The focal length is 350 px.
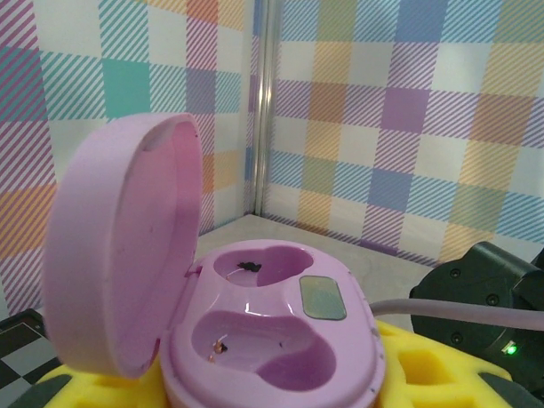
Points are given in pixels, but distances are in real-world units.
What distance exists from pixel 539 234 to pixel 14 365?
83.6 centimetres

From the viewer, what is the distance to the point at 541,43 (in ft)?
1.978

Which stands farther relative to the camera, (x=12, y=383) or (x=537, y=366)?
(x=12, y=383)

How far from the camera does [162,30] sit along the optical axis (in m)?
0.596

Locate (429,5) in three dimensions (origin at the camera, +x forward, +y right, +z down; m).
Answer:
(0.672, 0.305, -0.383)

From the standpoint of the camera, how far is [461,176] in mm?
711

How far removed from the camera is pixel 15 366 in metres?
0.337

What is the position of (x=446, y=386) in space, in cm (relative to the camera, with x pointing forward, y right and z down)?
(5.8, 2.9, 3.1)

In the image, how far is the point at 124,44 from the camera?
54.2cm

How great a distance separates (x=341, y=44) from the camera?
773mm

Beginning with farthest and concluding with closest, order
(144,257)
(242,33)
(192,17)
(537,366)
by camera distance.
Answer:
(242,33) → (192,17) → (537,366) → (144,257)

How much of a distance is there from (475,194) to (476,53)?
269 millimetres

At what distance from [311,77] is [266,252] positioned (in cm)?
80.0

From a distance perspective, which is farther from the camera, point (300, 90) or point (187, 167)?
point (300, 90)

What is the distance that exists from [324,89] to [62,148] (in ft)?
1.848

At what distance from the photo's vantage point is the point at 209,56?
70.9 centimetres

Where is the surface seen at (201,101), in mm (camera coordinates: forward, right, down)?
(717, -146, -210)

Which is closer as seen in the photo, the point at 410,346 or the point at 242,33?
the point at 410,346

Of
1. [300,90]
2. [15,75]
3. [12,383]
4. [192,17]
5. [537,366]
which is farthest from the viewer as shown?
[300,90]

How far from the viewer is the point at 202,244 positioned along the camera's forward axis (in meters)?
0.723

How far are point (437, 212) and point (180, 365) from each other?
2.589ft

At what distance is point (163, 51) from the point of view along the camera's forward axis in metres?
0.607

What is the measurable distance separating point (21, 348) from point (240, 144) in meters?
0.623
